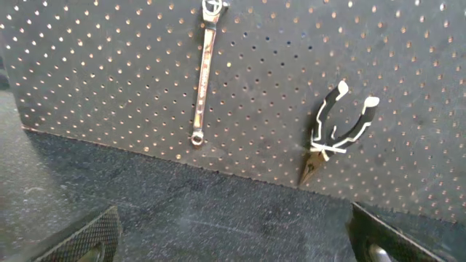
Query: How much more forward travel do the fingers need to be level with the scratched pegboard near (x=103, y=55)?
Options: 8.5 centimeters | 24.3 centimeters | 5.0 centimeters | 14.4 centimeters
Result: 24.3 centimeters
Query: sideways and vertical correction to aim the gripper at the scratched pegboard?
Options: right by 18.3 centimeters / up by 2.5 centimeters | right by 18.3 centimeters / down by 2.5 centimeters | left by 18.3 centimeters / down by 2.5 centimeters | left by 18.3 centimeters / up by 2.5 centimeters
Result: left by 18.3 centimeters / up by 2.5 centimeters
